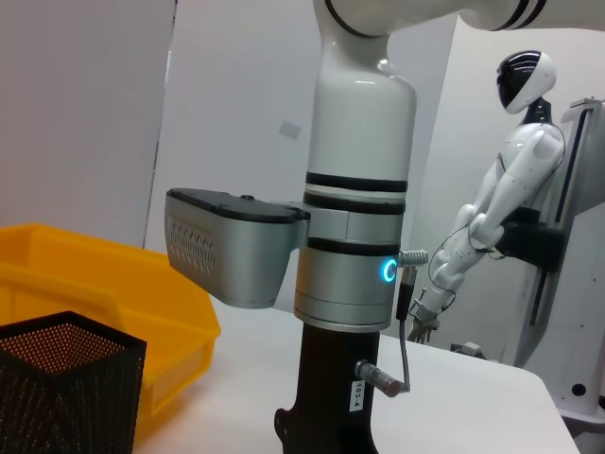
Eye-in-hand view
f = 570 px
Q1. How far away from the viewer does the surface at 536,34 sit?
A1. 2.415 meters

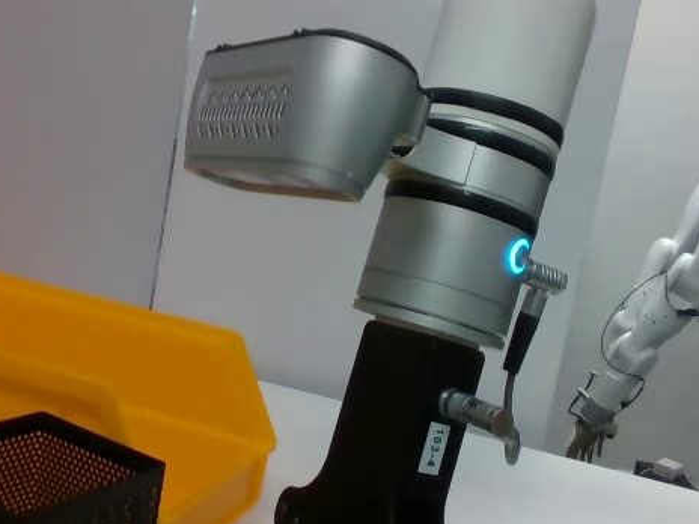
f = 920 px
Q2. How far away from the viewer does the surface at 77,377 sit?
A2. 0.421 meters

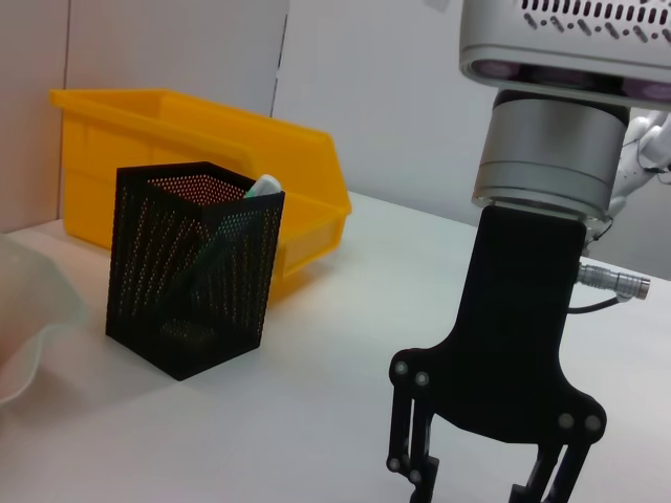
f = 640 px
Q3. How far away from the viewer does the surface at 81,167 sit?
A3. 0.520 meters

